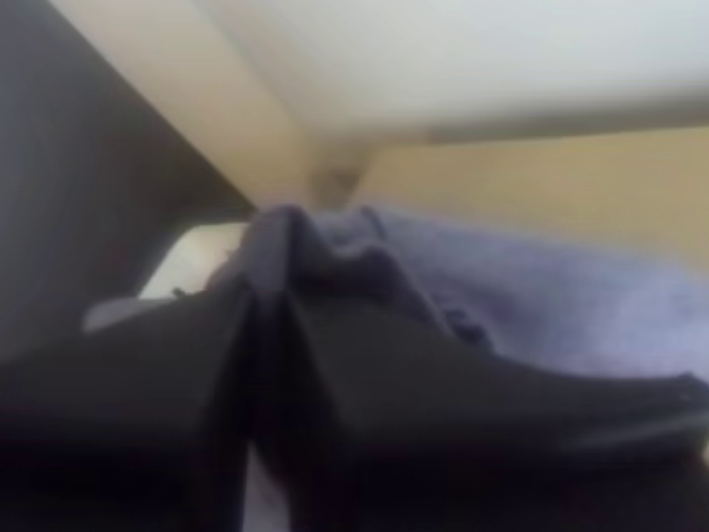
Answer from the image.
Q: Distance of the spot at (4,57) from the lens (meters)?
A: 1.263
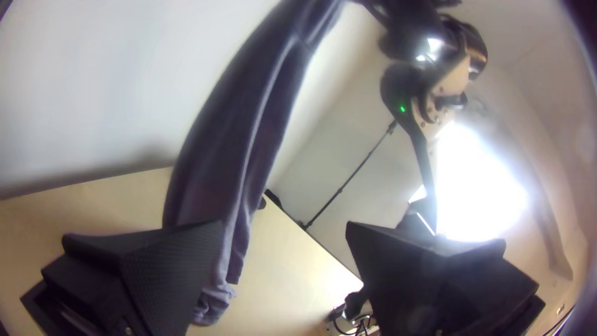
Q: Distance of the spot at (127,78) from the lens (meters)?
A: 0.403
